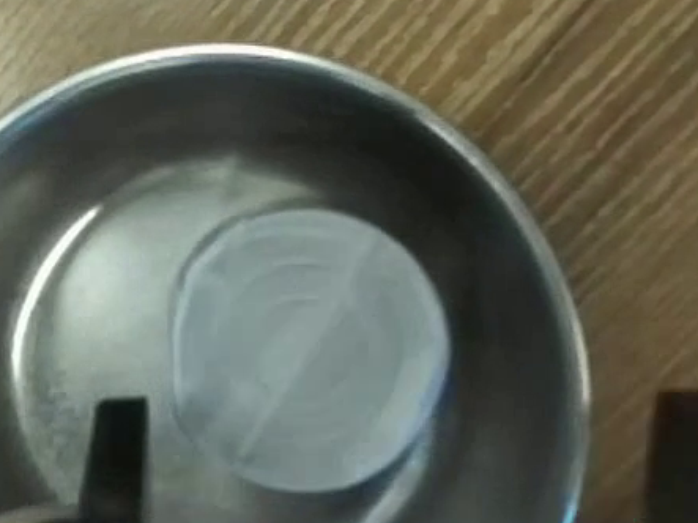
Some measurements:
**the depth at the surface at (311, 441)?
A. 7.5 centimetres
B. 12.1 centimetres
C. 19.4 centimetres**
C. 19.4 centimetres

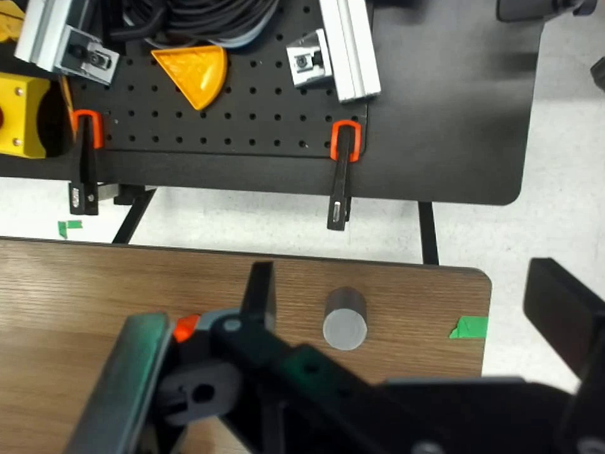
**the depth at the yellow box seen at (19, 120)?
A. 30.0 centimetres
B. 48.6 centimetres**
B. 48.6 centimetres

